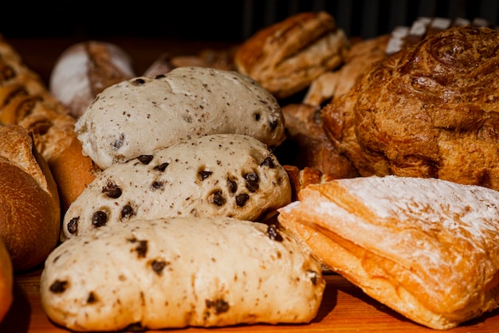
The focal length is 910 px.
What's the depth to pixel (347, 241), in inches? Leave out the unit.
18.6
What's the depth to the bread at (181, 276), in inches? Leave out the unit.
17.4
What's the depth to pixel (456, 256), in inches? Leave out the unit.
17.8
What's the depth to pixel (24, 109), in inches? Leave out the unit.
25.4
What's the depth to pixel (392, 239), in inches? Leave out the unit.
17.9
